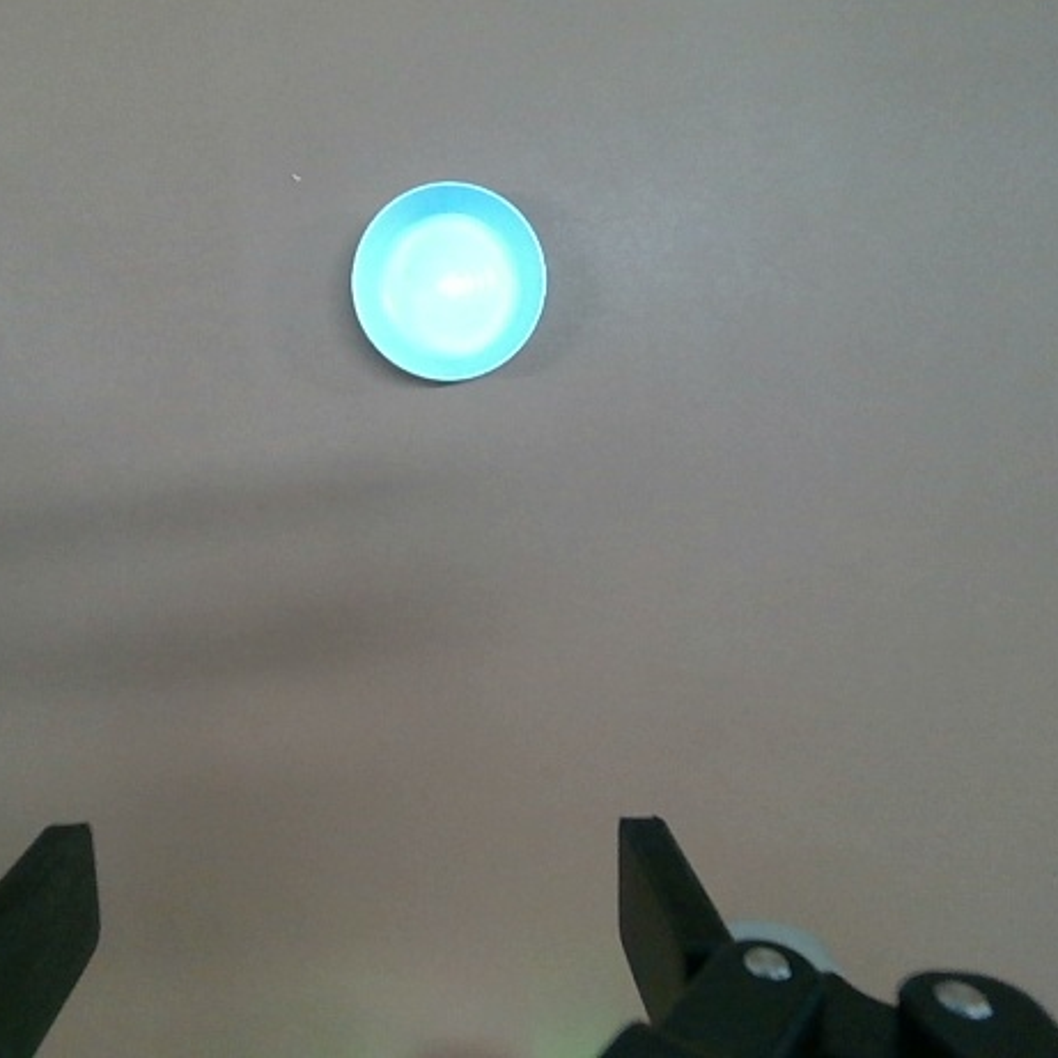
Question: would the blue bowl be more than 30 centimeters across
Reply YES or NO.
Answer: NO

Question: distance from camera to the blue bowl (cm)? Leave out the unit.
Answer: 58.7

